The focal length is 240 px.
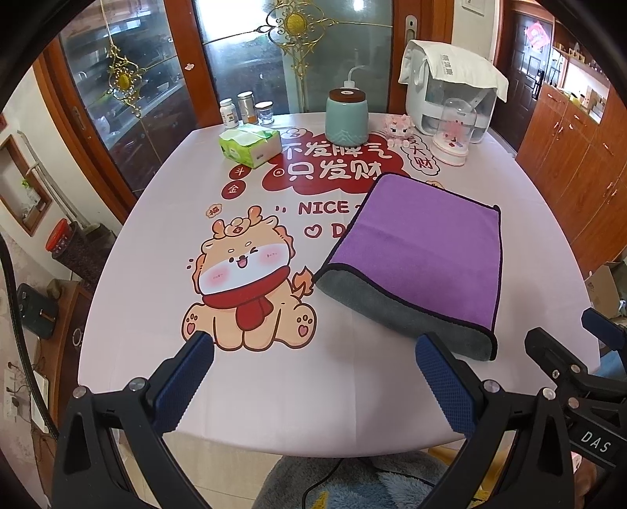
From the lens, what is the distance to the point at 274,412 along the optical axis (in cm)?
26.5

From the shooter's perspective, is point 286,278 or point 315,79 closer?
point 286,278

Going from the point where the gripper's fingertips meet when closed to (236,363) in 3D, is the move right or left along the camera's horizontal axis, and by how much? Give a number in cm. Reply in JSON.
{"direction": "left", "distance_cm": 10.2}

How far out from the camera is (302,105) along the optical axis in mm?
713

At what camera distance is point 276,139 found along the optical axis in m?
0.515

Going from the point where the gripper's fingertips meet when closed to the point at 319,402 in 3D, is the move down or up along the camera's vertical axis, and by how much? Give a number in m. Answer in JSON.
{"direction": "down", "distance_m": 0.137}

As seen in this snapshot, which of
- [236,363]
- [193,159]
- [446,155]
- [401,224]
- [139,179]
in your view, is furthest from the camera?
[139,179]

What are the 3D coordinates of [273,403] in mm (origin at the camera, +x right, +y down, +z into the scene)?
(-49, 177, 271)

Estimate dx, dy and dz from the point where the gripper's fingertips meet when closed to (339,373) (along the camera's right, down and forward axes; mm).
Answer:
(36, 104, 156)

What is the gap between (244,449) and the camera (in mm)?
239

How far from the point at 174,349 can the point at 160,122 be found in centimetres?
185.7

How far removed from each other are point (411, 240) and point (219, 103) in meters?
0.784

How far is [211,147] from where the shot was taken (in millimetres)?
618

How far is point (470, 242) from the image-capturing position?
0.374 metres

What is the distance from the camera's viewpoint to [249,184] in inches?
19.58

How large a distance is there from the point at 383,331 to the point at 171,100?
2174 mm

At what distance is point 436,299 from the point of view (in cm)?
32.4

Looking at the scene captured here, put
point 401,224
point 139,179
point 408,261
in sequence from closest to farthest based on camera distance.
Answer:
point 408,261 → point 401,224 → point 139,179

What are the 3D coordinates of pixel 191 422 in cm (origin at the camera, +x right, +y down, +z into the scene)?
(-16.9, 22.0, 25.4)

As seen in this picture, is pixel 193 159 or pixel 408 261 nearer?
pixel 408 261

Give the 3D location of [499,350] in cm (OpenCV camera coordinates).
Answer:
(28.7, 13.0, 27.1)

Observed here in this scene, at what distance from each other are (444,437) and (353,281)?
0.260m

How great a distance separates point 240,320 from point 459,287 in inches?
13.33

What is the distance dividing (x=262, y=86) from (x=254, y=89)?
0.103 ft

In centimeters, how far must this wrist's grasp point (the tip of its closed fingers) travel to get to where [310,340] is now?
19.5

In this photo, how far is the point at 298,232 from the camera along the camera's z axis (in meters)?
0.413

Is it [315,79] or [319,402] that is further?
[315,79]
